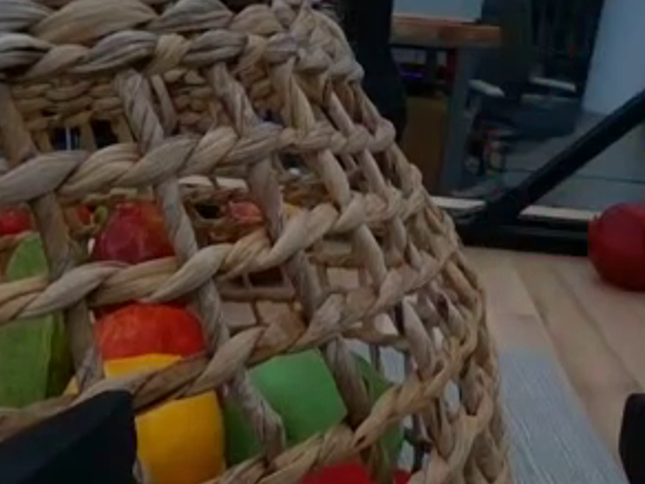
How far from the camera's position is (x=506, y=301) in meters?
0.615

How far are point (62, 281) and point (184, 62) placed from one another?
48 mm

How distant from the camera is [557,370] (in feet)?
1.641

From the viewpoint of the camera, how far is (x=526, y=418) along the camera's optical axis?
1.422 ft

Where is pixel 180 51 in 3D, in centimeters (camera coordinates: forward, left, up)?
(13.0, 2.5, 3.3)

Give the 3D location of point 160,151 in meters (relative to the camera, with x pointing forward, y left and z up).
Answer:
(0.119, 0.027, 0.015)

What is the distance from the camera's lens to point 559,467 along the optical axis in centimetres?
38.8

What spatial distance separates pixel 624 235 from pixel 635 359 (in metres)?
0.181

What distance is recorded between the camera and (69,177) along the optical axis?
0.114 meters

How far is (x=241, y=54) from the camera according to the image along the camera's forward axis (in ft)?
0.458

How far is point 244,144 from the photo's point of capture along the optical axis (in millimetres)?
129

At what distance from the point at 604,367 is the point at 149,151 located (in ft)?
1.537

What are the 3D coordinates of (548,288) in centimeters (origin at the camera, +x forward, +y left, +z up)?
(65.4, -20.8, -4.3)

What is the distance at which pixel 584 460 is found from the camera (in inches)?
15.64

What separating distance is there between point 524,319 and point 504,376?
108mm

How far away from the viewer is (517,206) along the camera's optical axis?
0.781 m
